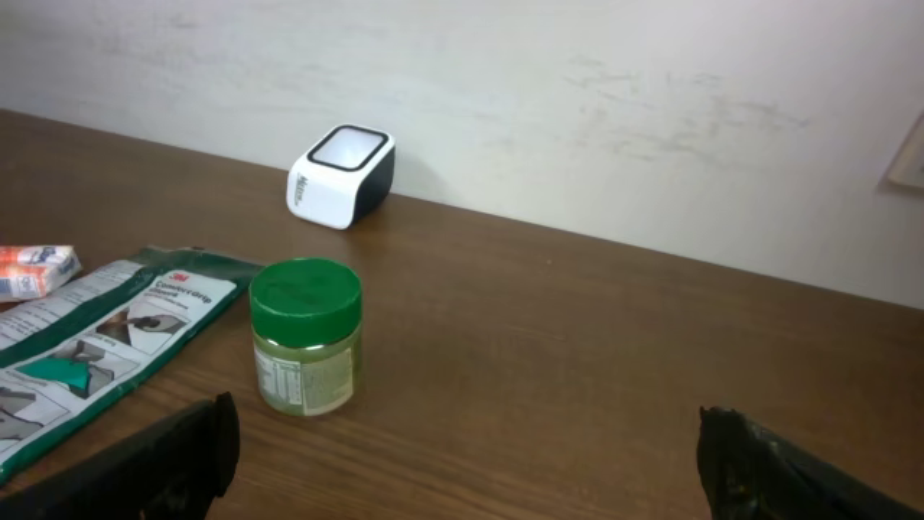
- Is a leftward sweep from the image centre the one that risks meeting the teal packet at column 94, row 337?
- Yes
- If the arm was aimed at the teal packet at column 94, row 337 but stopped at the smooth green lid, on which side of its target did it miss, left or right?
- Right
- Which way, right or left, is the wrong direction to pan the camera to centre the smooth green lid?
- Right
